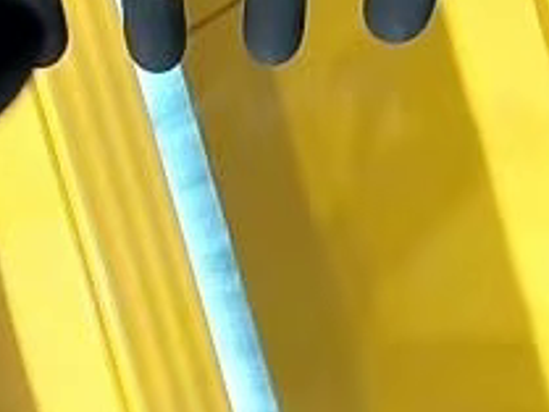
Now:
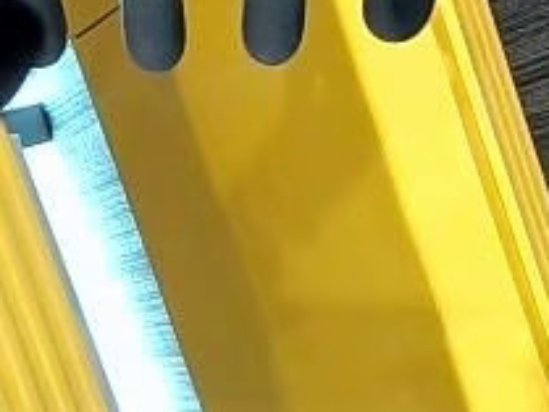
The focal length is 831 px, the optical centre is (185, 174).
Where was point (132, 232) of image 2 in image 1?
[220, 230]
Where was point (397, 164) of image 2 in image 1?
[496, 169]
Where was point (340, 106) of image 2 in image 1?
[440, 110]
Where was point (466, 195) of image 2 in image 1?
out of view
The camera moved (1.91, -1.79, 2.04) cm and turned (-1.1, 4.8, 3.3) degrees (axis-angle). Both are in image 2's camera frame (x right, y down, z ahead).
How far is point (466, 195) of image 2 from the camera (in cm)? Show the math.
In image 1: out of view, so can't triangulate
Estimated depth ≈ 53.7 cm
